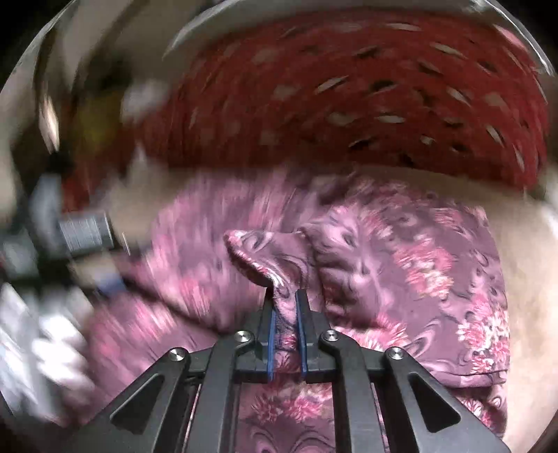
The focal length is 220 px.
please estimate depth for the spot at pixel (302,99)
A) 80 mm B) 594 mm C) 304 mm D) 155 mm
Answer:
C
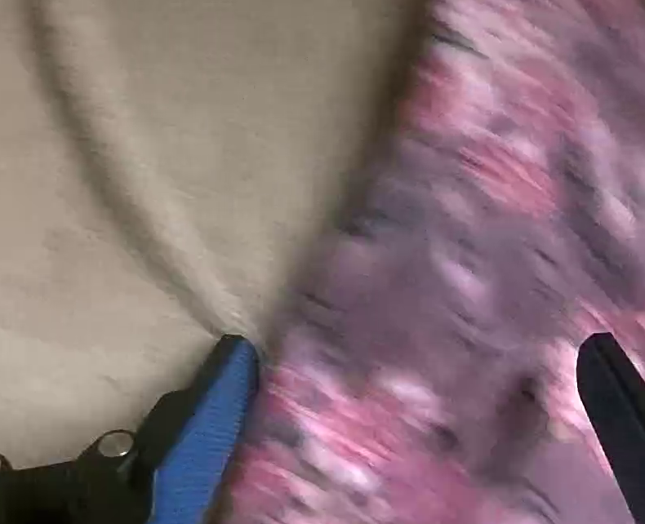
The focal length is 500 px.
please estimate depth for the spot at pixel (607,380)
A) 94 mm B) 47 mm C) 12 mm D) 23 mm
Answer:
A
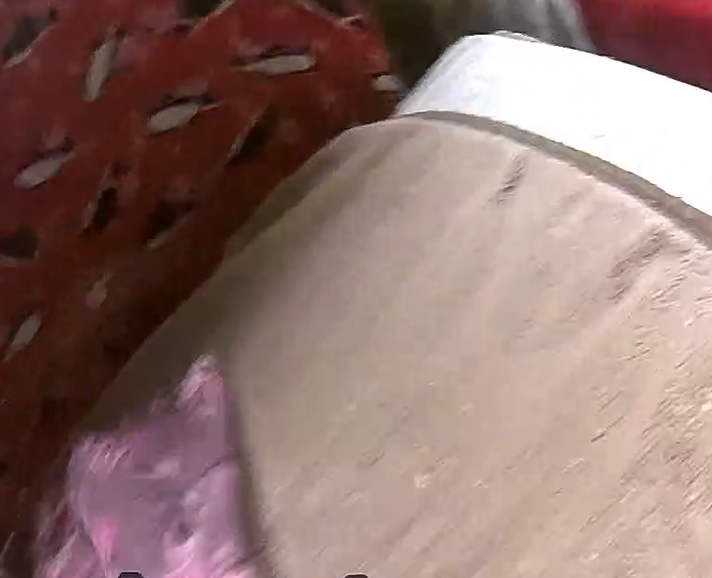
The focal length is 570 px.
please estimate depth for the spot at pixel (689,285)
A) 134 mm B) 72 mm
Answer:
A
